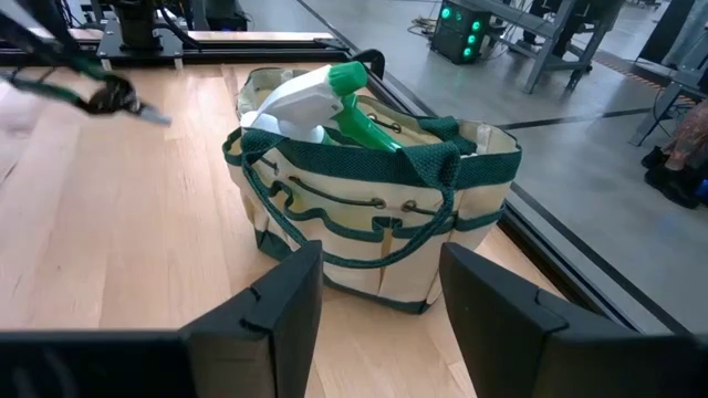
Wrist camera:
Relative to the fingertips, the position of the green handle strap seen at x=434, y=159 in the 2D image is higher.
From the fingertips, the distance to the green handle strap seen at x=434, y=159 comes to 4.2 inches.
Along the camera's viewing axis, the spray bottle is 8.9 inches out.
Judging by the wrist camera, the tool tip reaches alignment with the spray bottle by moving up.
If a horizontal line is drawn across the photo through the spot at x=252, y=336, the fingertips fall above it.
